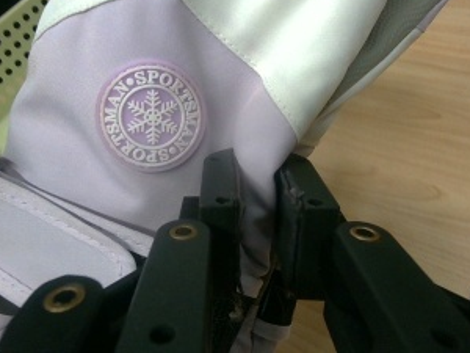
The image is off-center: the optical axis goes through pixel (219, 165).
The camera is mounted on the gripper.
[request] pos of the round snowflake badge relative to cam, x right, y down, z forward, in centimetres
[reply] (-1.8, -1.5, 9.1)
